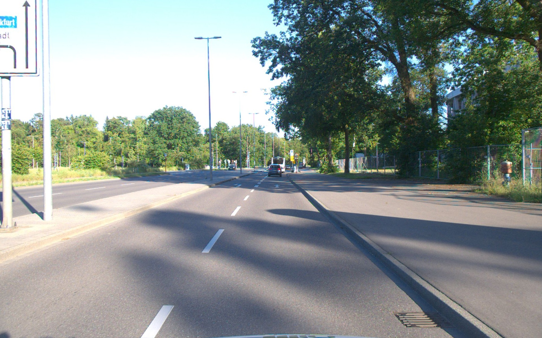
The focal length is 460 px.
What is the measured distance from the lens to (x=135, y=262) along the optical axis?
719 centimetres

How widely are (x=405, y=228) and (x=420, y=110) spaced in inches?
1163

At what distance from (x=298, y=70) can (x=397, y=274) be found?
3807 centimetres

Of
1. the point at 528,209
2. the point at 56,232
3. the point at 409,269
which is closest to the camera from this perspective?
the point at 409,269

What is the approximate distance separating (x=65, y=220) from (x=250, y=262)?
5973 millimetres

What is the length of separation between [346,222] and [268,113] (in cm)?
5410

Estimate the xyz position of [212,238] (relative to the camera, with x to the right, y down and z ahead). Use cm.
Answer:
(-132, 145, 960)

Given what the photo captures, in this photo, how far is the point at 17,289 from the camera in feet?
18.2

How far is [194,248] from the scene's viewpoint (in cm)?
831

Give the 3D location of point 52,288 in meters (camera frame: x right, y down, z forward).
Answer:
(-2.73, 1.44, 5.59)

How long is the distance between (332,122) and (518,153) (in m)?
29.3

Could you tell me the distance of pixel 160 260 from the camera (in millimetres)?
7339

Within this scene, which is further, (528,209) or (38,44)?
(528,209)

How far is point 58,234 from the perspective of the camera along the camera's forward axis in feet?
29.5

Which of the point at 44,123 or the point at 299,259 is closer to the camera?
the point at 299,259

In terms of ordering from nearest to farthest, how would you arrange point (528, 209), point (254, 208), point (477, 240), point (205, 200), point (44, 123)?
point (477, 240) → point (44, 123) → point (528, 209) → point (254, 208) → point (205, 200)

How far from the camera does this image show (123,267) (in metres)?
6.80

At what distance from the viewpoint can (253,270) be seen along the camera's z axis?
6743 mm

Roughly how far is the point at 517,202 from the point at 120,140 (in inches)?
2572

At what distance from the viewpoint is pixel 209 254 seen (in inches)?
309

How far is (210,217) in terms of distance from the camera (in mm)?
13367

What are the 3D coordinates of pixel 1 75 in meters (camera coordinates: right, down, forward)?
(-5.53, -1.74, 9.21)

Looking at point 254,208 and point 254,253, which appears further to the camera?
point 254,208
